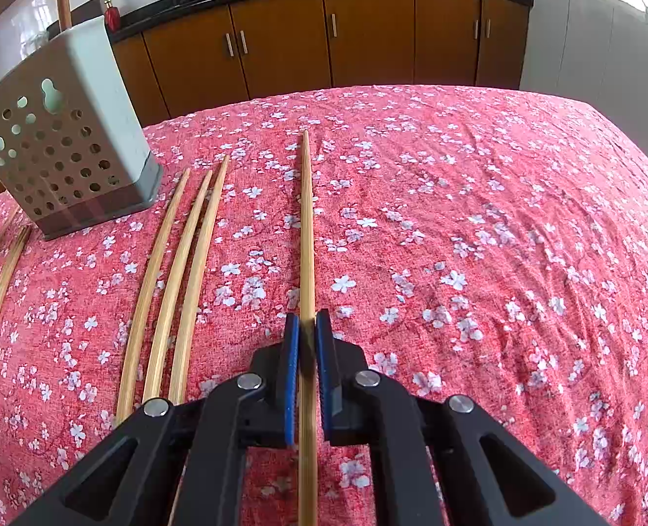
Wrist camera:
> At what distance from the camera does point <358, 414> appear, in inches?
2.8 in
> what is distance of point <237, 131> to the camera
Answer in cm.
24.8 cm
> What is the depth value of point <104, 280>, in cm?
15.3 cm
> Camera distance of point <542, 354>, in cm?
11.0 cm
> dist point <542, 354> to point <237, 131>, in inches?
11.0 in
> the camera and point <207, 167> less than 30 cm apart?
Yes
